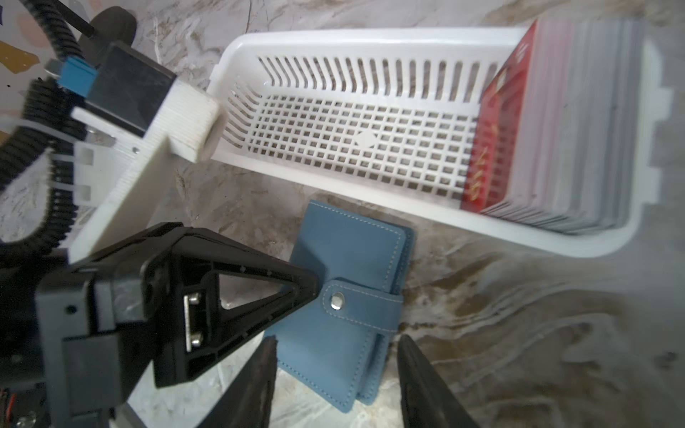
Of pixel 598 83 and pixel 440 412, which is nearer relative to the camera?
pixel 440 412

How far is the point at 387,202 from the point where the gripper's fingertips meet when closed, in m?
0.070

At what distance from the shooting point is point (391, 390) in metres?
0.144

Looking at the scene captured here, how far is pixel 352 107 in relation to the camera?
197 mm

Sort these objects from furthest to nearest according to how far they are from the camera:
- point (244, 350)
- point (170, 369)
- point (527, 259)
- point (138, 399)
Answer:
point (138, 399) → point (244, 350) → point (527, 259) → point (170, 369)

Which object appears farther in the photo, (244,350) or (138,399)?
(138,399)

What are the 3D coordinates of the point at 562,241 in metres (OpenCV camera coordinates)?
(0.094, 0.011, 0.100)

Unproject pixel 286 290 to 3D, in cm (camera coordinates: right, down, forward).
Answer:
(-3.2, 4.6, 15.0)

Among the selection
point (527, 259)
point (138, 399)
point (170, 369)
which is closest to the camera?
point (170, 369)

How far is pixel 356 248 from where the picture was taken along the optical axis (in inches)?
6.14

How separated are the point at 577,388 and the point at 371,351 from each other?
10.1cm

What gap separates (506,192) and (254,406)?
0.116 m

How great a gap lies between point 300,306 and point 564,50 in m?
0.175

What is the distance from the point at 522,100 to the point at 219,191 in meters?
0.229

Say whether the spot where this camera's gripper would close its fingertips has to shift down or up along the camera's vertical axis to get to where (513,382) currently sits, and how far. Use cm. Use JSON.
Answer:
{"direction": "down", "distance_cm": 3.3}

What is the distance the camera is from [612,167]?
0.088 meters

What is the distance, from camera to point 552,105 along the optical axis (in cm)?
9.9

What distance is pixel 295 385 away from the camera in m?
0.162

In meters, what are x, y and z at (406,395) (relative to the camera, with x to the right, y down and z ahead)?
(0.024, 0.060, 0.084)

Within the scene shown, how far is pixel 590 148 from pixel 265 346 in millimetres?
140

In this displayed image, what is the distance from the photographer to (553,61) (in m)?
0.103

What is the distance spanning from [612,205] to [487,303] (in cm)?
7.5

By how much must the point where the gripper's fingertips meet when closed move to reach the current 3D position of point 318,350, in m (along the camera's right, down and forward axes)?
(-0.011, 0.030, 0.056)

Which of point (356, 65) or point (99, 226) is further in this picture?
point (356, 65)

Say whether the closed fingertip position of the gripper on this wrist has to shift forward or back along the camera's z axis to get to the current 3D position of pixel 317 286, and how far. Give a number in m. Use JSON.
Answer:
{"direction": "forward", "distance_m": 0.056}

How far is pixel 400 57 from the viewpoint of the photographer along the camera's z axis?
0.160 meters

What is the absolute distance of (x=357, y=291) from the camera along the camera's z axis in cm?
14.7
